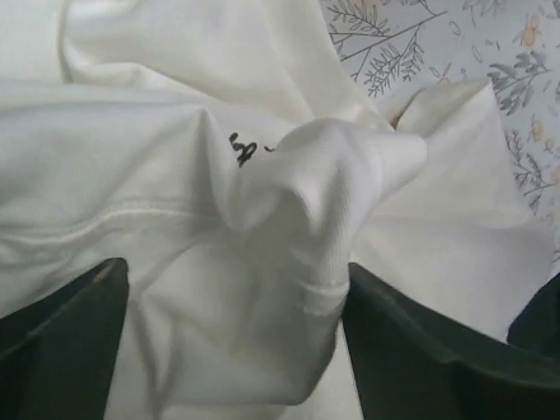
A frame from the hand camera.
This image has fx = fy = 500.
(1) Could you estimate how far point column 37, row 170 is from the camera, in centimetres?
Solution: About 10.7 cm from the camera.
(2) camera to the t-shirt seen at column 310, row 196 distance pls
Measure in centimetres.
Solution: It's about 11.5 cm away.
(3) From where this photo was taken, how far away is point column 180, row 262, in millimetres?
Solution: Its depth is about 138 mm.
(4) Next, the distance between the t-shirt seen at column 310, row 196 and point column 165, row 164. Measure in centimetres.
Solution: Estimated: 4.4 cm.
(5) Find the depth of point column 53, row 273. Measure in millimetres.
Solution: About 119 mm from the camera.
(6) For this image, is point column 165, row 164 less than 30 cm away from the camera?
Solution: yes
